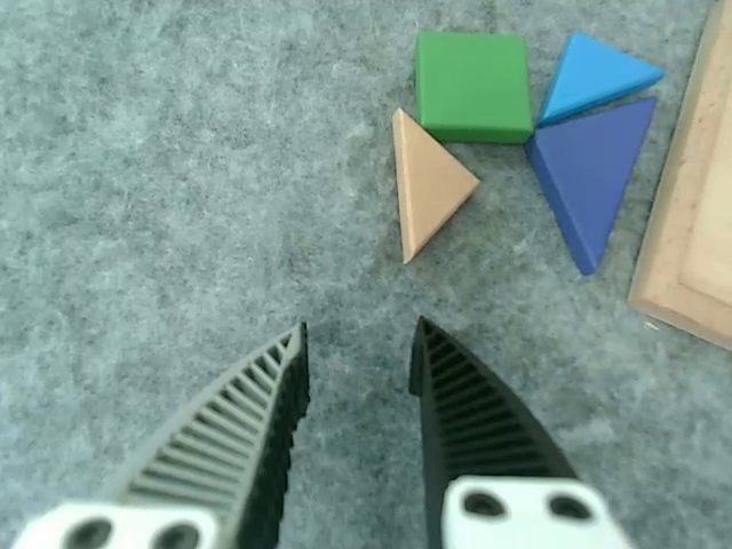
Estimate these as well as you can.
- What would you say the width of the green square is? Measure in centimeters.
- Looks like 3.5 centimeters.
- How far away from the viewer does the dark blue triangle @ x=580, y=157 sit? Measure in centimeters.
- Around 16.2 centimeters.
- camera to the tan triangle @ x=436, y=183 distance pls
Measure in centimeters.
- It's 15.3 centimeters away.
